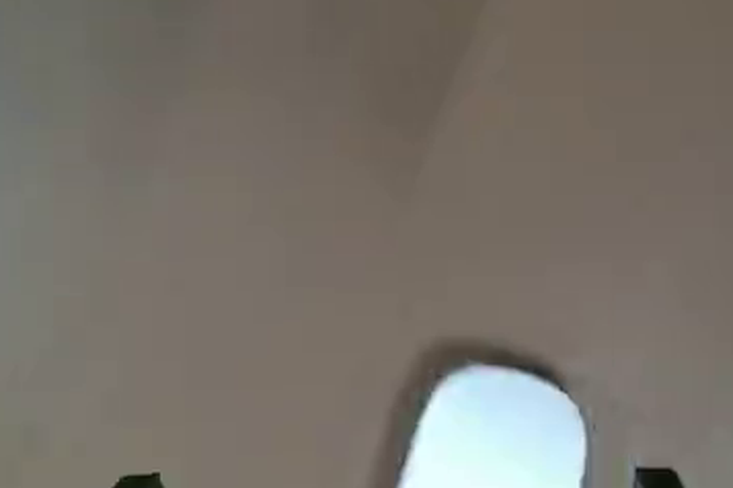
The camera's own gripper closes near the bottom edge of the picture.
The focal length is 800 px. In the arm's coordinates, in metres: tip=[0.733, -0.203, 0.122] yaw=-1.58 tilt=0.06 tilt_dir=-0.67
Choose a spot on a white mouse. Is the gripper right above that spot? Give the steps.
White mouse: pixel (491, 480)
Spot straight below the gripper: (414, 335)
Gap right in the picture ≈ 0.024 m
Gap up in the picture ≈ -0.046 m
Picture right, in the arm's axes = (cos(yaw), sin(yaw)) = (cos(-1.58), sin(-1.58)) = (-0.009, -1.000)
Picture up, in the arm's axes = (-sin(yaw), cos(yaw)) = (1.000, -0.009)
Move = gap right × picture right + gap up × picture up = 0.024 × (-0.009, -1.000) + (-0.046) × (1.000, -0.009) = (-0.046, -0.024) m
New position = tip + move = (0.733, -0.203) + (-0.046, -0.024) = (0.687, -0.227) m
Distance to move = √((-0.046)² + (-0.024)²) = 0.052 m
Lined up (within 0.02 m)? 0.052 ≥ 0.02, so no
